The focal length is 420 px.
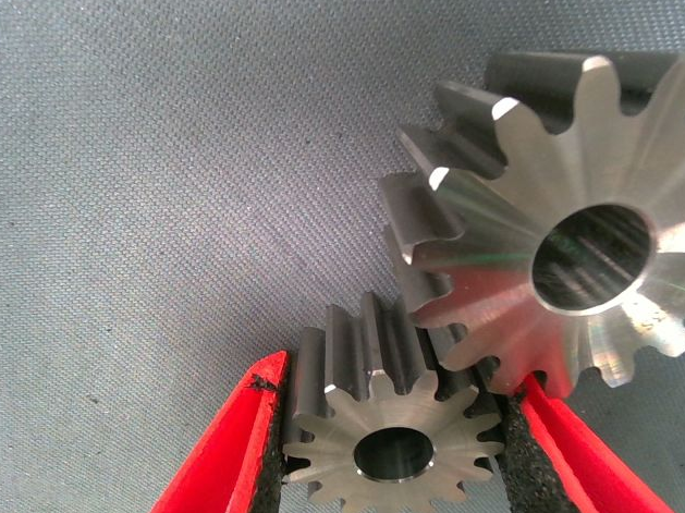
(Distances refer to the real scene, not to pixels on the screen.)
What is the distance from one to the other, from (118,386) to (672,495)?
15.7cm

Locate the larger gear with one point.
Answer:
[561,257]

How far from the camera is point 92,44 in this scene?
68mm

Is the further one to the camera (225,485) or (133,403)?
(133,403)

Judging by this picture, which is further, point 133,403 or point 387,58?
point 133,403

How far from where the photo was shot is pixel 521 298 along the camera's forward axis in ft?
0.183

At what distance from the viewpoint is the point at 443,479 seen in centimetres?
8.2

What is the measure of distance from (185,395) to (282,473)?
0.037m

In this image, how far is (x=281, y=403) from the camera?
0.265 feet

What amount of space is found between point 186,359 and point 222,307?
1.7 cm

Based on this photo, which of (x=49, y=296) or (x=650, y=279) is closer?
(x=650, y=279)

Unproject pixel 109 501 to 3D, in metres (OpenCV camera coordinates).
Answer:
(-0.066, 0.069, 0.118)

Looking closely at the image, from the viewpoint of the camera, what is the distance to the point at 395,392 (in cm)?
7.0

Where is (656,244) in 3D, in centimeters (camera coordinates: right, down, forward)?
(4.0, -0.2, 5.2)

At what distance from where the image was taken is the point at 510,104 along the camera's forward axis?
44 millimetres

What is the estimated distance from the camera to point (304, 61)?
0.232 feet

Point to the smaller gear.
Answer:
(392,431)

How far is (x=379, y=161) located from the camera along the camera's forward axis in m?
0.079

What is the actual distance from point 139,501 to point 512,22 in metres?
0.147
